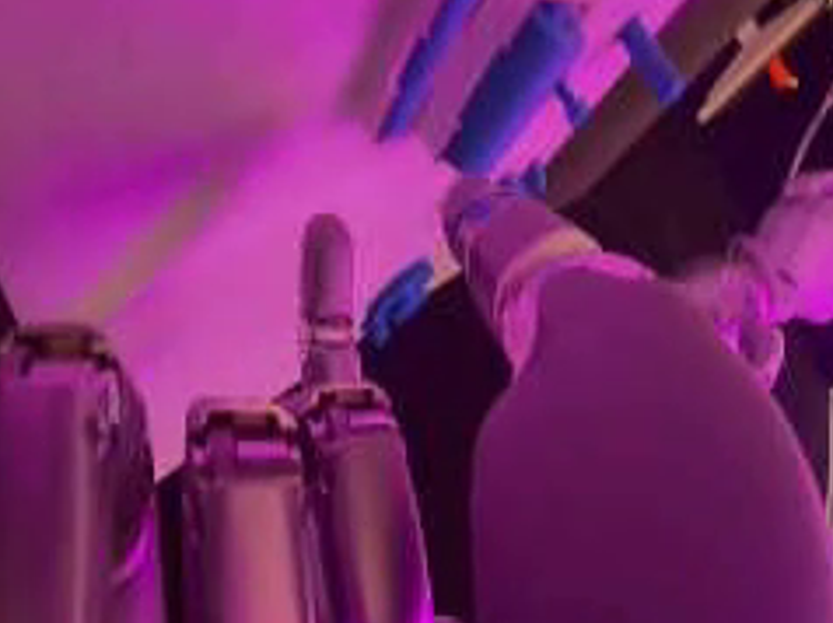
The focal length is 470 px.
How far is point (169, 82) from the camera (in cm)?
8.7
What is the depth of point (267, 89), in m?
0.11
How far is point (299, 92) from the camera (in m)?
0.12
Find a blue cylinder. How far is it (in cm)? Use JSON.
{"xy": [512, 89], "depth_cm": 14.5}
